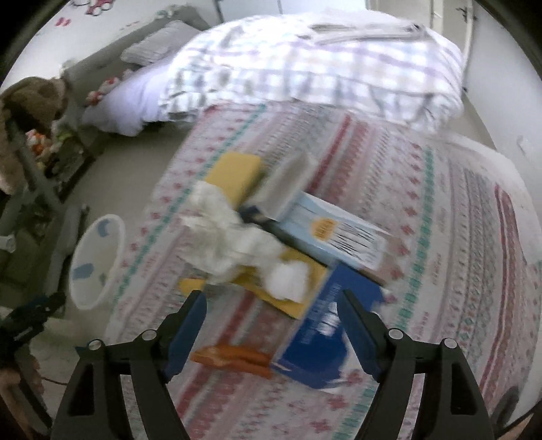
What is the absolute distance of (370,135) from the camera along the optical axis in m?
0.279

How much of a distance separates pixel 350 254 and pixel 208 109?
16.63 inches

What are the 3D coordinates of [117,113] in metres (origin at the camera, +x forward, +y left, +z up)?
(0.704, 0.793, 0.635)

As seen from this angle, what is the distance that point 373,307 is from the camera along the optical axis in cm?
15.4

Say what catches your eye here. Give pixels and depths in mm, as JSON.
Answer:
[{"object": "red-and-green patterned bedspread", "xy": [440, 203], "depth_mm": 211}]

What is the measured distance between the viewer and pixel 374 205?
0.226 m

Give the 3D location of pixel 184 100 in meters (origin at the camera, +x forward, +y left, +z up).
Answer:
(0.399, 0.214, 0.336)

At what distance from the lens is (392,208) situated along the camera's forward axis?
22.0 cm

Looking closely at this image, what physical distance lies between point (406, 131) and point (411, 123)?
2.1 centimetres

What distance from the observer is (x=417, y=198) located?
0.722 feet

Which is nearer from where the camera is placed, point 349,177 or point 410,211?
point 410,211

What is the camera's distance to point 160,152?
88.3 cm

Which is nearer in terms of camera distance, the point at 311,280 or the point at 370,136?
the point at 311,280

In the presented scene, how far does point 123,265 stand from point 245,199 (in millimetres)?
199

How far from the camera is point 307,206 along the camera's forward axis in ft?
0.651

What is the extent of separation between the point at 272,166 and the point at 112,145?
158.8cm

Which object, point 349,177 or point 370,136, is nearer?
point 349,177

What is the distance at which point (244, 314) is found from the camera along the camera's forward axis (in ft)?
0.631
